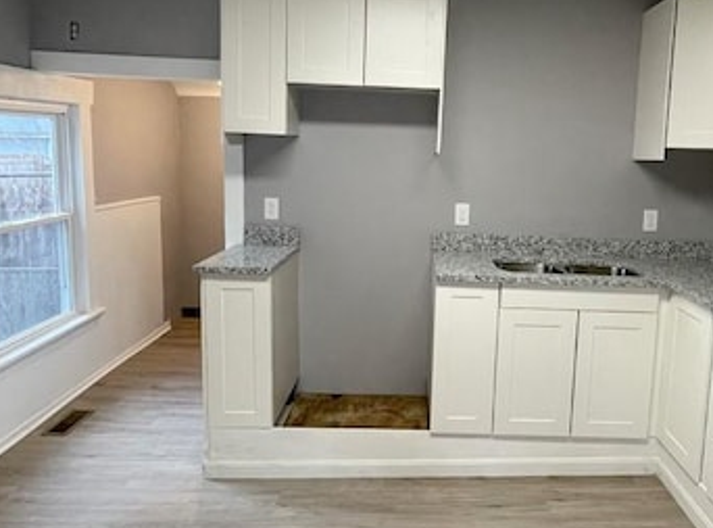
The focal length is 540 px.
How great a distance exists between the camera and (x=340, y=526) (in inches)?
92.1

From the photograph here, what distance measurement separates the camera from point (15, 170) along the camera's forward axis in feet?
10.5

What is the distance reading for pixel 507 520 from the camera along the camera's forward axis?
2.32 metres

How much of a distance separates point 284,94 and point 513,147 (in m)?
1.26

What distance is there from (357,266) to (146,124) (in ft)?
7.45

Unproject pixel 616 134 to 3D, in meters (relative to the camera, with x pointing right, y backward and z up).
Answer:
(1.46, -2.79, 0.73)

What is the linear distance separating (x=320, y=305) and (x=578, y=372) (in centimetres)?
144

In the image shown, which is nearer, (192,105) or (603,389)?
(603,389)

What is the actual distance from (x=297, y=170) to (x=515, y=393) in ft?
5.37

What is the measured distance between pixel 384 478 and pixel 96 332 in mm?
2194

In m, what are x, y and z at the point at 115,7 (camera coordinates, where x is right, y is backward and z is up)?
(-1.26, -2.97, 1.39)

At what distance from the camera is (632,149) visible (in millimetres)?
2788

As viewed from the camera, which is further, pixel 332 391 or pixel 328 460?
pixel 332 391

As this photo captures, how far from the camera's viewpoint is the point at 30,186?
10.8 feet

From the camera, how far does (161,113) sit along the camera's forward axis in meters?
4.49

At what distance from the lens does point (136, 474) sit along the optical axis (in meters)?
2.76

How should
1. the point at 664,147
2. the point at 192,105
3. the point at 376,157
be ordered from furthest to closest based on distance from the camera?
the point at 192,105
the point at 376,157
the point at 664,147

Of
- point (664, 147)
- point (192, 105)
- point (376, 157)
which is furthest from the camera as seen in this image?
point (192, 105)

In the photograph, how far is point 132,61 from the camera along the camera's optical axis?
3018 millimetres

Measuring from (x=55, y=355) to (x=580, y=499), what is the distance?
2.91 m

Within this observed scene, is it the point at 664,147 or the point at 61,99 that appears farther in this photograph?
the point at 61,99

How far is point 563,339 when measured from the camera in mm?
2460

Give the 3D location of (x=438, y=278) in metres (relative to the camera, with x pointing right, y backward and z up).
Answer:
(0.40, -2.48, -0.06)
